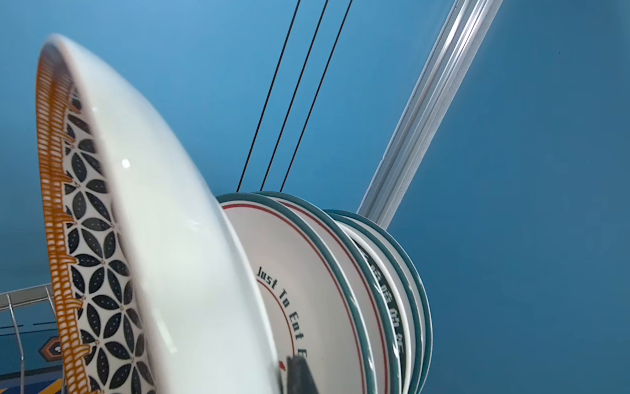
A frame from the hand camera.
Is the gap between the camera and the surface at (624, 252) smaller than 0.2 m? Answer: no
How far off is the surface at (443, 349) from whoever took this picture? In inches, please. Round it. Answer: 21 in
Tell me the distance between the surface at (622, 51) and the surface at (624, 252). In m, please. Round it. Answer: 0.20 m
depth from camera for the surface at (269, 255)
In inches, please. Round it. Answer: 9 in
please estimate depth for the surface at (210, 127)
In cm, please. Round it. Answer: 39 cm
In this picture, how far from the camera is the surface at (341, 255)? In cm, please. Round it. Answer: 21 cm
